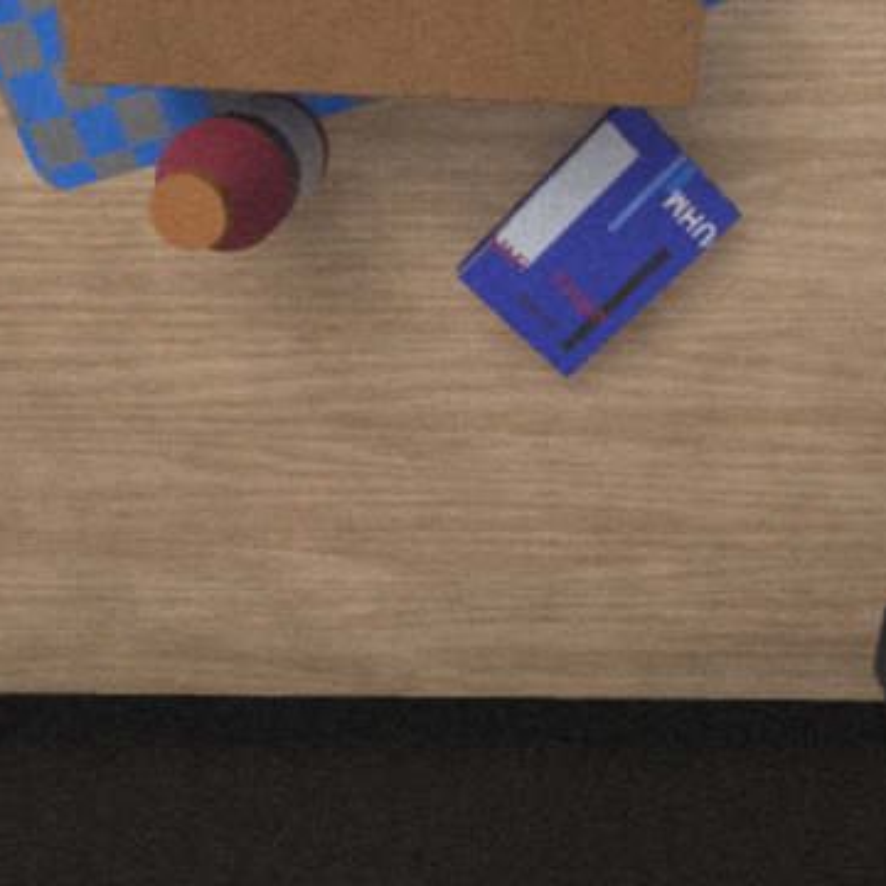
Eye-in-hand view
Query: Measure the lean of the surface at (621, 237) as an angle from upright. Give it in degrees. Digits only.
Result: 90
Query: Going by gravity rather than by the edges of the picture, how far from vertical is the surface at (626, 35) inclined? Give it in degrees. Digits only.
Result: 90
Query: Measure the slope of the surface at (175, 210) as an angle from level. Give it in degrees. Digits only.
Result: 0
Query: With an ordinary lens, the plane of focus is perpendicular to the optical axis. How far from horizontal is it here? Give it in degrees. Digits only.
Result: 26
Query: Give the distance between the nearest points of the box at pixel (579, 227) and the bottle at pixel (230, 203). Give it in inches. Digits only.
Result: 3.3
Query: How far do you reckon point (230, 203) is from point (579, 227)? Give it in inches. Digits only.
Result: 7.3
